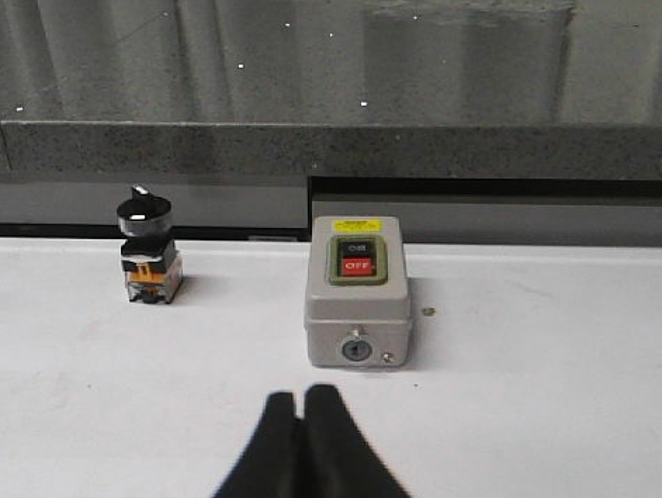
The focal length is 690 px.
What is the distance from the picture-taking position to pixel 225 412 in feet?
1.202

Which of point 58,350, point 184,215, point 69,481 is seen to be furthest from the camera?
point 184,215

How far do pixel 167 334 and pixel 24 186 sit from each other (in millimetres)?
197

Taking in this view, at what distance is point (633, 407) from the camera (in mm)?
371

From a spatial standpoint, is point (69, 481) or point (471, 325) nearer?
point (69, 481)

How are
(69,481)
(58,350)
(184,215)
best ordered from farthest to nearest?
(184,215), (58,350), (69,481)

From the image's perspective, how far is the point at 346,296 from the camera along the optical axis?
373 mm

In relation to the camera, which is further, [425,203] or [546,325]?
[425,203]

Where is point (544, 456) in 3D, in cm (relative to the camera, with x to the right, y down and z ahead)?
(10.2, 10.0, 33.9)

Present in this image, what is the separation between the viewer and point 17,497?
0.315 m

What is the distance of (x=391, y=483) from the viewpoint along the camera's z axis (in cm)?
8.3

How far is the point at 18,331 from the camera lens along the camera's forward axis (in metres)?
0.431

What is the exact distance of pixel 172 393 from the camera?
0.380 meters

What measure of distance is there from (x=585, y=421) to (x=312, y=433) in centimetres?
30.4

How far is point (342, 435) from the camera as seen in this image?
95mm

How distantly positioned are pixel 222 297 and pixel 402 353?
13.8 cm

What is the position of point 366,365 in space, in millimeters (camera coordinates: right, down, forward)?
(20, 66, 397)

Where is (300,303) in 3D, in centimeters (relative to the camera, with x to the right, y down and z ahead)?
(-2.1, 3.6, 45.8)

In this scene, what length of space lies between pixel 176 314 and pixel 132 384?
7.1 cm

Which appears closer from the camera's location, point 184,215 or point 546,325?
point 546,325

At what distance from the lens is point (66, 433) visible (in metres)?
0.351

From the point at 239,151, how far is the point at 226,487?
422 millimetres

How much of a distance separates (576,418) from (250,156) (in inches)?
10.64
